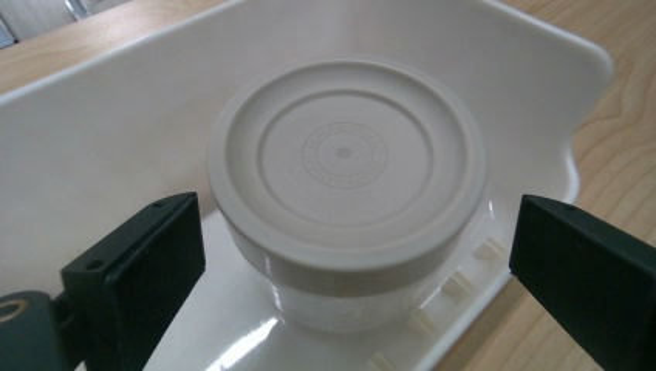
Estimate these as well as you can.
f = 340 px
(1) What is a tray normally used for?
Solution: Holding or carrying things
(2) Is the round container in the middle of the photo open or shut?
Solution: It is shut, with its lid on.
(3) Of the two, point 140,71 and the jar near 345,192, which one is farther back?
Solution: Farther: point 140,71
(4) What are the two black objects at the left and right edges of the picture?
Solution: The gripper's fingers
